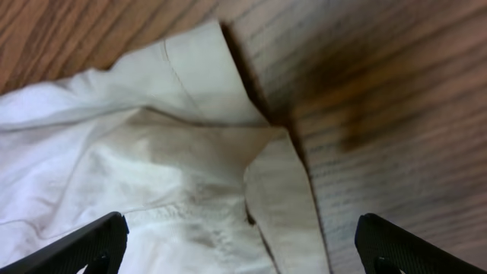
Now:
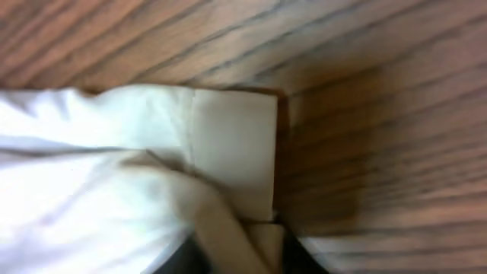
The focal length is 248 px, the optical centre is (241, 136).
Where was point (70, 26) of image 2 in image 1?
[75, 21]
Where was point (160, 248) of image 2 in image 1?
[173, 165]
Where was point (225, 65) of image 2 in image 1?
[180, 16]
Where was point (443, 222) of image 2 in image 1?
[365, 90]
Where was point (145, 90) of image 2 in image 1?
[134, 51]
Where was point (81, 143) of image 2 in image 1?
[103, 103]
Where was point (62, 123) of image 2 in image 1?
[87, 91]
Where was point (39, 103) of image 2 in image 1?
[70, 82]
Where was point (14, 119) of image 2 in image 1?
[57, 99]
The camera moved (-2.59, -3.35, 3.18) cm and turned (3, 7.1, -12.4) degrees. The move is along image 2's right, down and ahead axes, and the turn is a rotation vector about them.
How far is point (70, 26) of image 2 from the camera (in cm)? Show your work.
Match in image 1: (75, 21)
Lens distortion: small
With the camera's turn undone = (75, 21) rotated by (-3, -7.1, 12.4) degrees = (62, -11)
Parallax in y = -11 - 26 = -37 px
Pixels from centre = -11 - 136 = -147 px
Depth = (focal length * move down - pixels from centre * move ahead) / parallax = (248 * (-3.35) - (-147) * 3.18) / (-37) = (-830.8 - (-467.46)) / (-37) = -363.34 / (-37) = 9.8 cm
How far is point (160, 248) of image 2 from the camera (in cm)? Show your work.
Match in image 1: (173, 165)
Lens distortion: small
With the camera's turn undone = (173, 165) rotated by (-3, -7.1, 12.4) degrees = (132, 160)
Parallax in y = 160 - 248 = -88 px
Pixels from centre = 160 - 136 = 24 px
Depth = (focal length * move down - pixels from centre * move ahead) / parallax = (248 * (-3.35) - 24 * 3.18) / (-88) = (-830.8 - 76.32) / (-88) = -907.12 / (-88) = 10.3 cm
